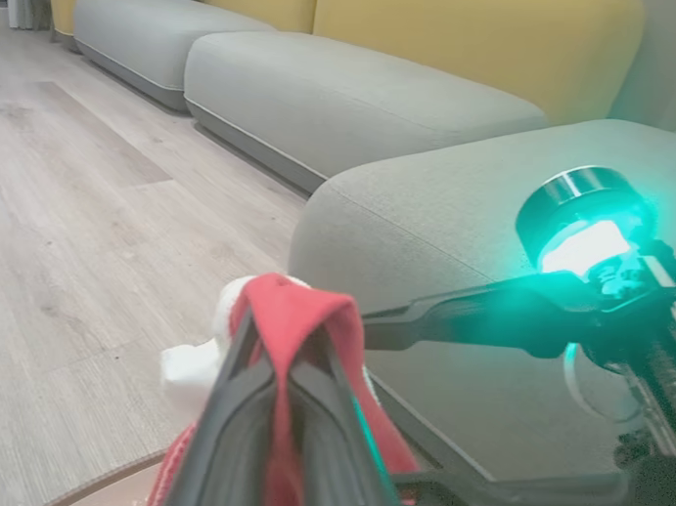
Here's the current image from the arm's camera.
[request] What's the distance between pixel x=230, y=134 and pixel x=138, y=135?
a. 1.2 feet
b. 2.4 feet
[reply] a.
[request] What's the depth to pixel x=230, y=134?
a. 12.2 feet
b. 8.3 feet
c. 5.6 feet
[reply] c.
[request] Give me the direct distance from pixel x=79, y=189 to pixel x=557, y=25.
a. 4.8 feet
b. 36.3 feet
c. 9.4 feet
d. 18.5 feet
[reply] a.
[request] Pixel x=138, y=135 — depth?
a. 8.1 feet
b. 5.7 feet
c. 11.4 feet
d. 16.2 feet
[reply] b.
